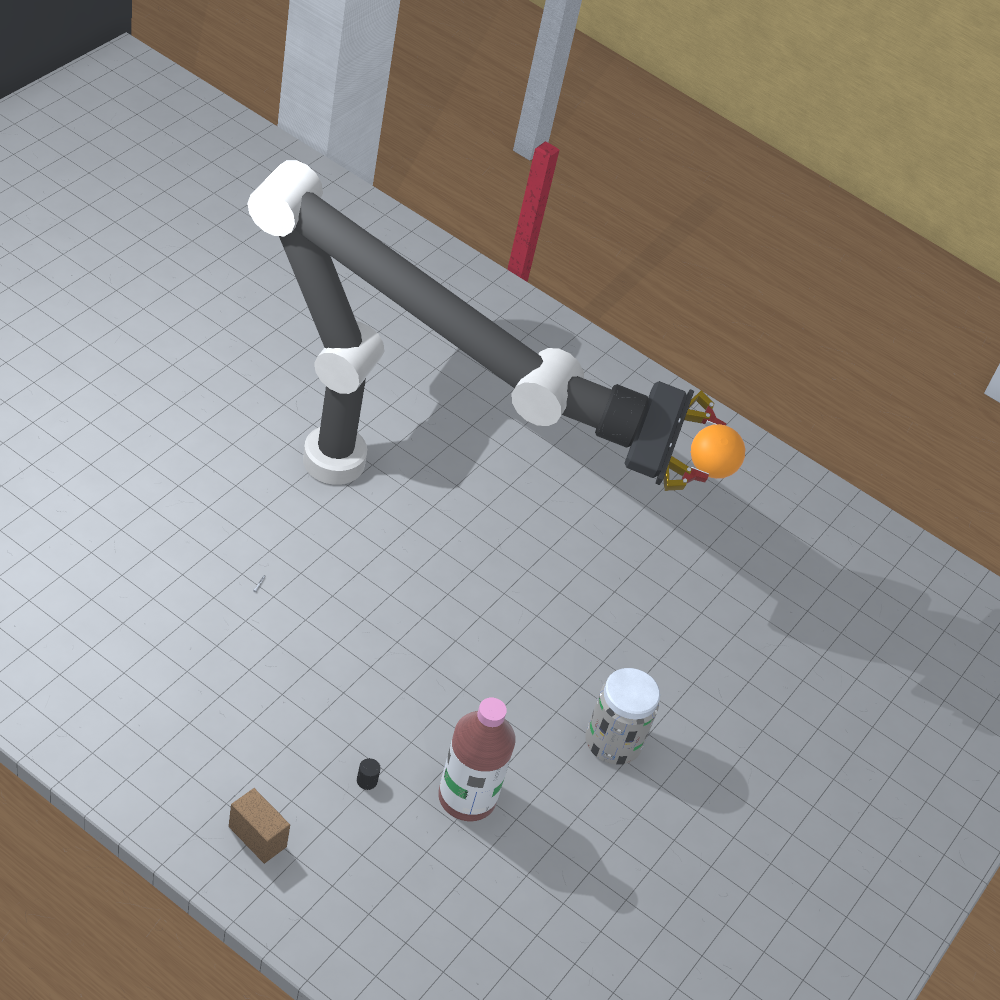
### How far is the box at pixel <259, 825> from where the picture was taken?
1.95 m

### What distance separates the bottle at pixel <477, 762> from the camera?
1.97 m

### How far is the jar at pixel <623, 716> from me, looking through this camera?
2.07 m

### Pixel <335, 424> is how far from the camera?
2.30 m

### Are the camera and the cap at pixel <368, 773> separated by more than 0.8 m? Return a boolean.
true

